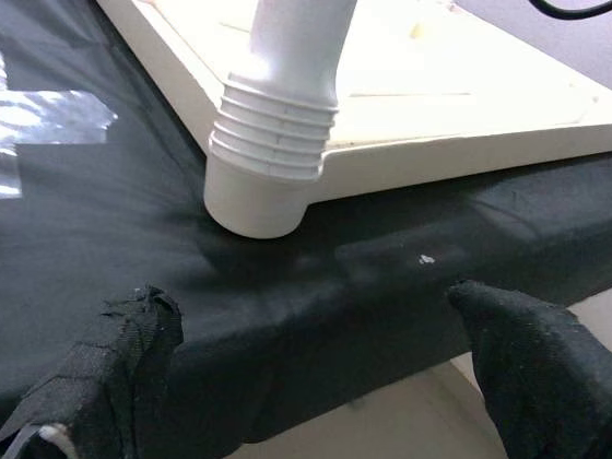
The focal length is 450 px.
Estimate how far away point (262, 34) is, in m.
0.173
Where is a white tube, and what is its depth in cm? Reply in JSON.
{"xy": [273, 125], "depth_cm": 18.3}
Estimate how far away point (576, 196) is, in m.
0.353
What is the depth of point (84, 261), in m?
0.184
